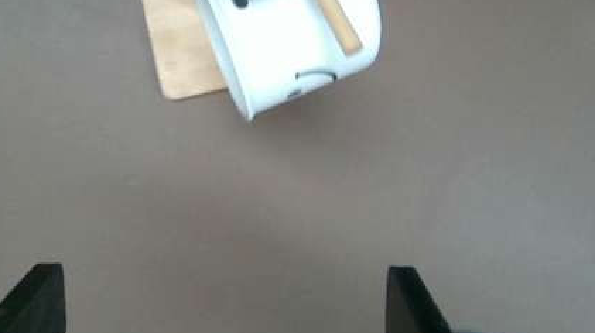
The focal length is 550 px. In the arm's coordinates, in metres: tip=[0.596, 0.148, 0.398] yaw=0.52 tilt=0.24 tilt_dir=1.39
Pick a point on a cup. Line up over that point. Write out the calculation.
Cup: at (291, 33)
Going straight down, the gripper lands at: (191, 186)
Error right in the image ~ 0.045 m
Error up in the image ~ 0.102 m
Image right, in the arm's axes = (cos(yaw), sin(yaw)) = (cos(0.52), sin(0.52)) = (0.868, 0.497)
Image up, in the arm's axes = (-sin(yaw), cos(yaw)) = (-0.497, 0.868)
Move = error right * image right + error up * image up = 0.045 * (0.868, 0.497) + 0.102 * (-0.497, 0.868) = (-0.012, 0.111) m
Goal = tip + move = (0.596, 0.148) + (-0.012, 0.111) = (0.584, 0.259) m
Length of the move = sqrt((-0.012)**2 + 0.111**2) = 0.112 m
Lined up already (within 0.02 m)? 0.112 >= 0.02, so no
